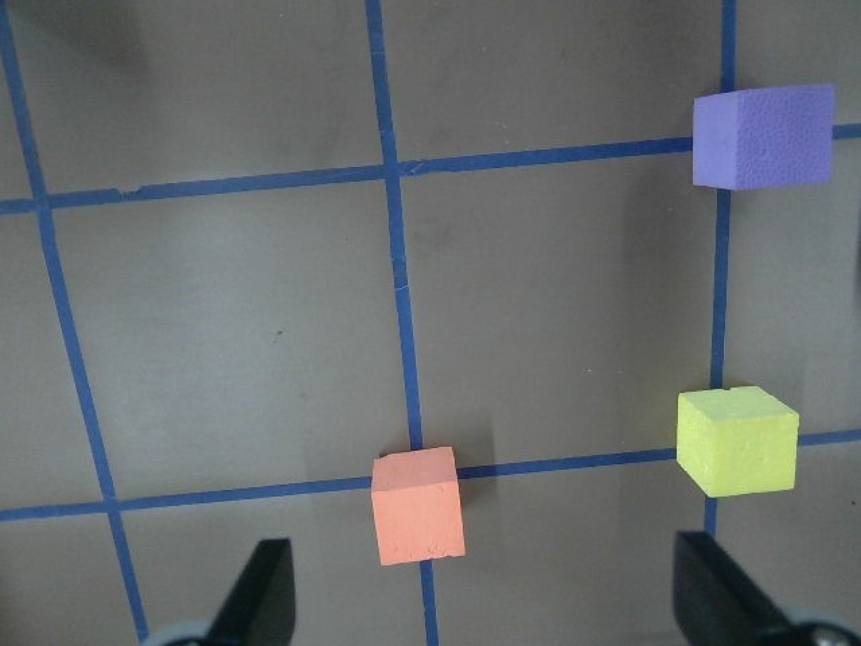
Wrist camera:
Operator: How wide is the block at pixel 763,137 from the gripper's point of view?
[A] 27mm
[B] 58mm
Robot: [B]
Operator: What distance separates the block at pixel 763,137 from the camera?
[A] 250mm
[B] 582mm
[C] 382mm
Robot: [C]
